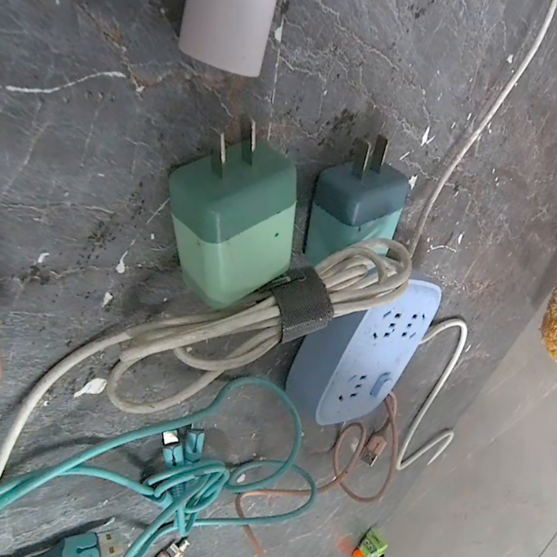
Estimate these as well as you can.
For an observer way out past the pale blue power strip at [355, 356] and the green adapter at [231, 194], facing the camera, which would be the background object, the green adapter or the pale blue power strip?
the green adapter
Sweeping the green adapter away from the pale blue power strip means moving it which way in the image, left or right?
left
Which way, rightward or leftward in the camera's view, must the pale blue power strip be slid to knock into the green adapter?
leftward
